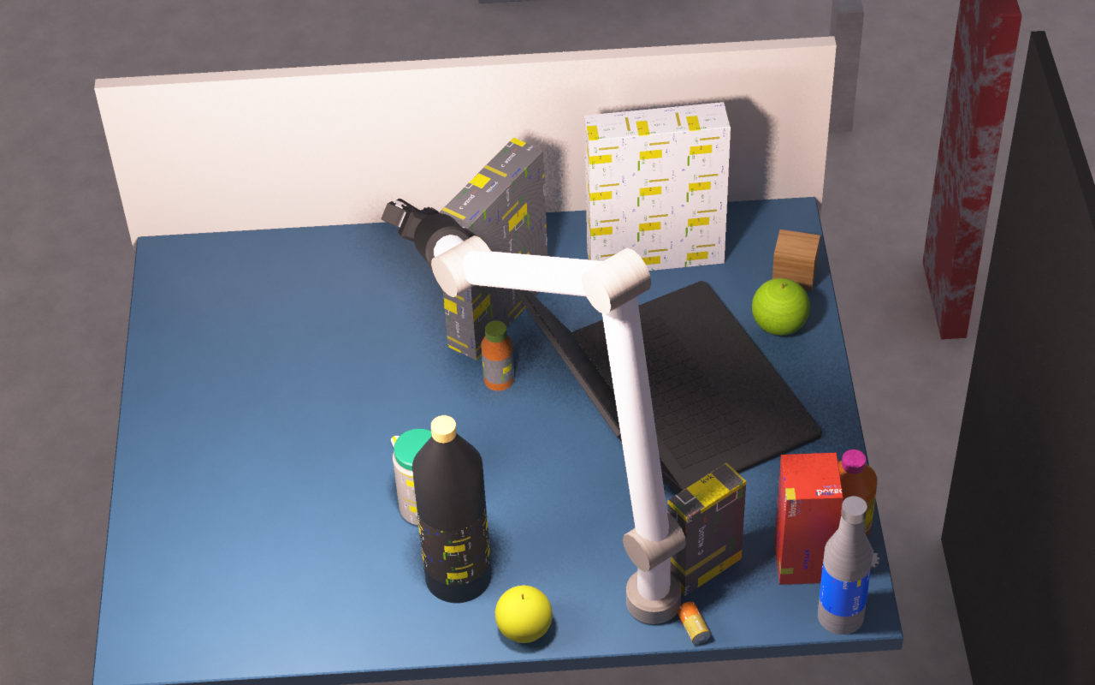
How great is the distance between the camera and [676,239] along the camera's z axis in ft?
10.438

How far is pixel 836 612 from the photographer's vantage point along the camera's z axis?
9.019 feet

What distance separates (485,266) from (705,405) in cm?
57.0

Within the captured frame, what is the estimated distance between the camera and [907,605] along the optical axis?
393.2 centimetres

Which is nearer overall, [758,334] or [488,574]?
[488,574]

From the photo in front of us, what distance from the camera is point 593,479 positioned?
296.4cm

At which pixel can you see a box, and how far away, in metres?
[708, 527], 2.753 metres

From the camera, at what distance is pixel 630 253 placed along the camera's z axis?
2.449m

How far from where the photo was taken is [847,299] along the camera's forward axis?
4.446 metres

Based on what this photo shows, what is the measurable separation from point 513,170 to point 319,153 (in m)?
0.360

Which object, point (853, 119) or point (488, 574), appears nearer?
point (488, 574)

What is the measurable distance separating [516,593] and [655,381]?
447 millimetres

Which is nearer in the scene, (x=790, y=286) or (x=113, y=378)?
(x=790, y=286)

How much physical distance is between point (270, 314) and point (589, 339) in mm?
476

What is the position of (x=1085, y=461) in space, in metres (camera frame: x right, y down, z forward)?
(0.739, 0.163, 2.969)

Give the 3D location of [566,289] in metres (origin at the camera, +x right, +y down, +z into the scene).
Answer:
(0.022, -0.061, 2.491)

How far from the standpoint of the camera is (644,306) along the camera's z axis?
10.368ft

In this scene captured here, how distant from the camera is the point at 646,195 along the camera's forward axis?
10.198ft
